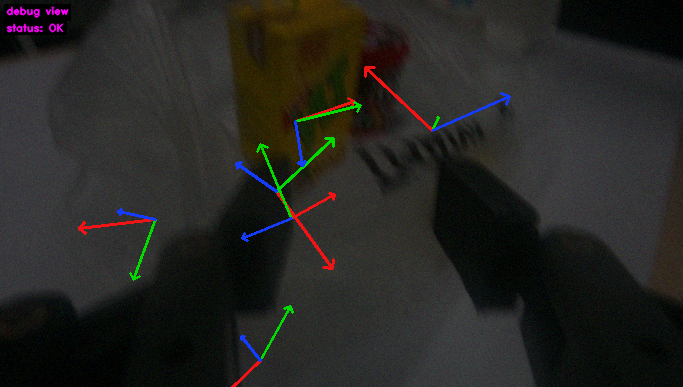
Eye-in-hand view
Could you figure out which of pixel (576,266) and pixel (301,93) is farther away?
Pixel (301,93)

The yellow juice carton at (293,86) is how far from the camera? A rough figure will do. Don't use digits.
Eighteen centimetres

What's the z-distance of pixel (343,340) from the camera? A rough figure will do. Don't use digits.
Sixteen centimetres

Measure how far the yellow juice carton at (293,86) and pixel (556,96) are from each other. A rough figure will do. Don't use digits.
Twenty-one centimetres

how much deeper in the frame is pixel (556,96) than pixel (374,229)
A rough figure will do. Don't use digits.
Twelve centimetres

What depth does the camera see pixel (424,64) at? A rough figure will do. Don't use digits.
Thirty centimetres

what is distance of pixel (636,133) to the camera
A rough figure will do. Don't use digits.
Thirty-five centimetres

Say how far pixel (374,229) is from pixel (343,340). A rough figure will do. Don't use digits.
Six centimetres

